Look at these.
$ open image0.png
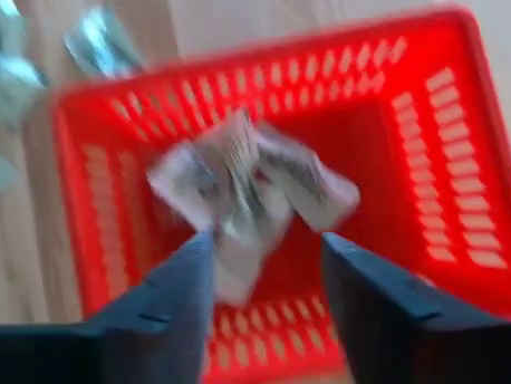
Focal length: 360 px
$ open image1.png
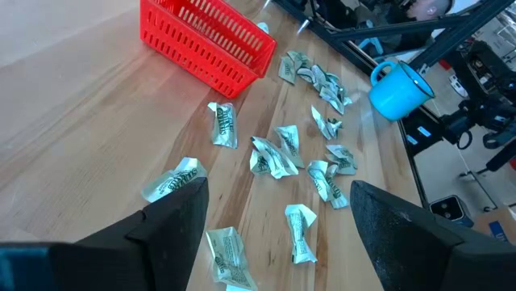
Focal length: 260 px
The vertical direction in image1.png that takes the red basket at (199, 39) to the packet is down.
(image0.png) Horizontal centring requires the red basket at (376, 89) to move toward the left.
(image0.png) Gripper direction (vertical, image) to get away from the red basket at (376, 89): down.
